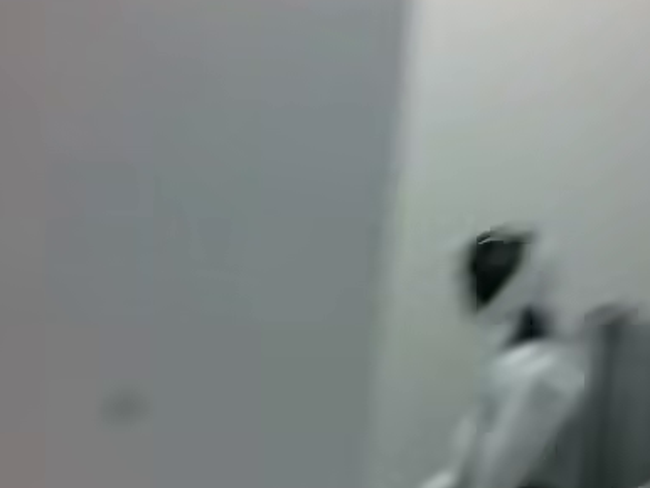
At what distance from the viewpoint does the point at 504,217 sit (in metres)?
2.800

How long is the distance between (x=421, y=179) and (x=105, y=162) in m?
1.998

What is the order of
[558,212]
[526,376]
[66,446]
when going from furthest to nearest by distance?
1. [558,212]
2. [526,376]
3. [66,446]

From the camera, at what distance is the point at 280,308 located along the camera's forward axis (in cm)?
85.0

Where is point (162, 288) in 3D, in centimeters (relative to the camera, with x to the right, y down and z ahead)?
(-13.5, 3.7, 84.8)

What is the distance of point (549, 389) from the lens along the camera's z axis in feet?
6.359

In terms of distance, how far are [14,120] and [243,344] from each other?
271 millimetres

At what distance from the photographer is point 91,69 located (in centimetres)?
87.2

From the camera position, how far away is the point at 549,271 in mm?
2106

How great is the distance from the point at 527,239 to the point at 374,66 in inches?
51.25

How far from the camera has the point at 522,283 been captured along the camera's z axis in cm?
209.9

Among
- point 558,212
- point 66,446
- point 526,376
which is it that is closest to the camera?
point 66,446

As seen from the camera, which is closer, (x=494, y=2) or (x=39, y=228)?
(x=39, y=228)

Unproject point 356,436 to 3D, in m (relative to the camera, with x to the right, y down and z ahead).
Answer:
(0.026, 0.159, 0.842)

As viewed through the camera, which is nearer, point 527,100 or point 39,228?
point 39,228

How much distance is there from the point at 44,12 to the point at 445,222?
199.7cm

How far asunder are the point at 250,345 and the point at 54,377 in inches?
6.48

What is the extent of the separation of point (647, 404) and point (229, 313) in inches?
52.59

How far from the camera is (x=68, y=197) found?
855 millimetres

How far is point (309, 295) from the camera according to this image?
0.853 metres

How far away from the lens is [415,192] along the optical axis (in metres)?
2.798

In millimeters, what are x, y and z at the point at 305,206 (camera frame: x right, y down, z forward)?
(-16, -32, 863)
